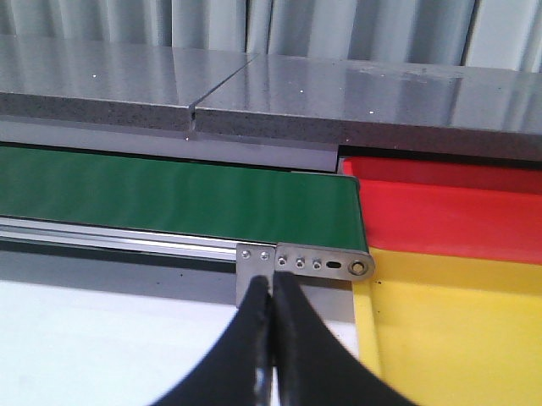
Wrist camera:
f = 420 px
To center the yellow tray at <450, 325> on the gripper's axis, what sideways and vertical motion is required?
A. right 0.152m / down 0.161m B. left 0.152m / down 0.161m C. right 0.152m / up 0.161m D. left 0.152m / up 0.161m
A
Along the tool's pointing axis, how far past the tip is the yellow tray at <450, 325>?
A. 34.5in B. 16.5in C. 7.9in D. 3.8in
C
